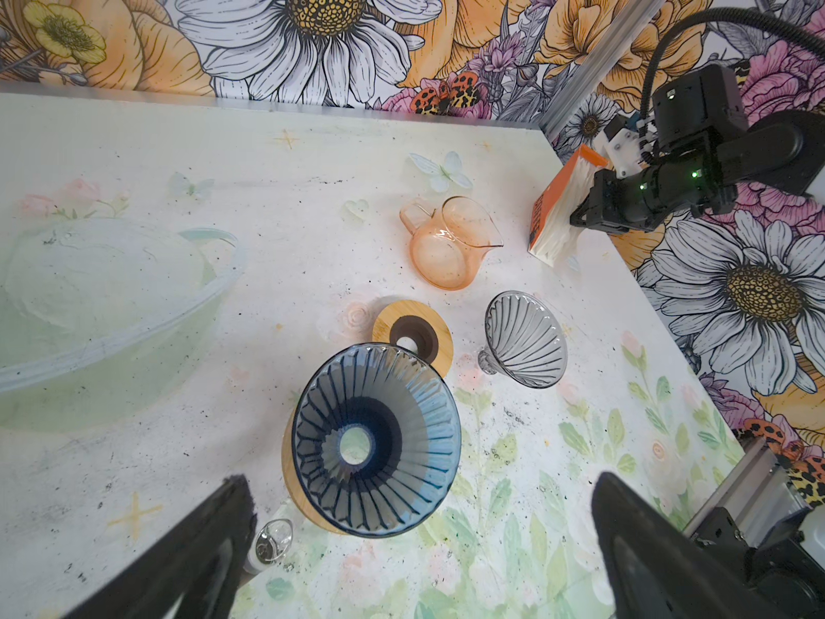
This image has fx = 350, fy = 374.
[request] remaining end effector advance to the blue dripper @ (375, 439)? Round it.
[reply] Around 0.12 metres.
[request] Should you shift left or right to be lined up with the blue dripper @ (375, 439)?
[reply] Left.
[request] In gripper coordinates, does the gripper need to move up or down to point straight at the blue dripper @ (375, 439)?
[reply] Down.
